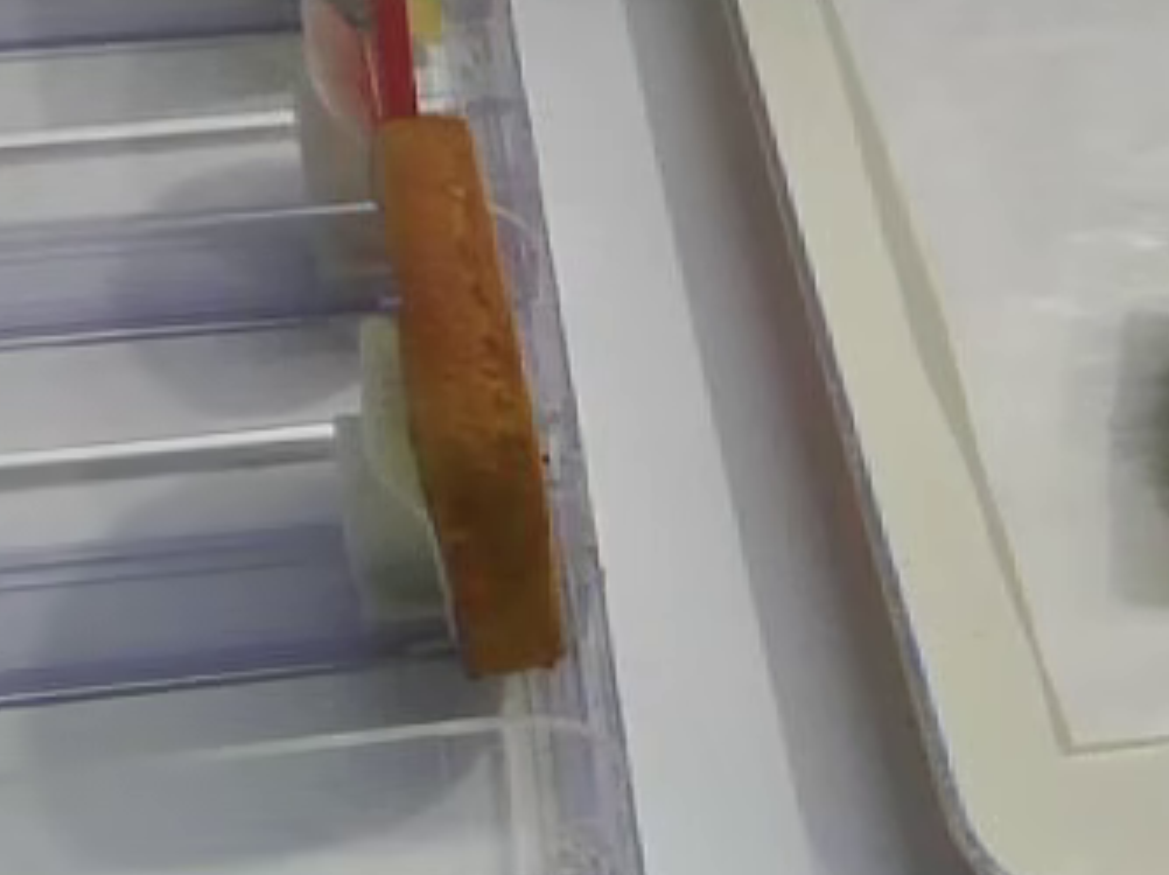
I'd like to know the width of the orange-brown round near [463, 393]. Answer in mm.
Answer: approx. 19 millimeters
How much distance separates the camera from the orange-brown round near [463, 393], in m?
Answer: approx. 0.264 meters
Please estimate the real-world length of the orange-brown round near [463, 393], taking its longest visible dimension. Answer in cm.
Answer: approx. 9.6 centimeters
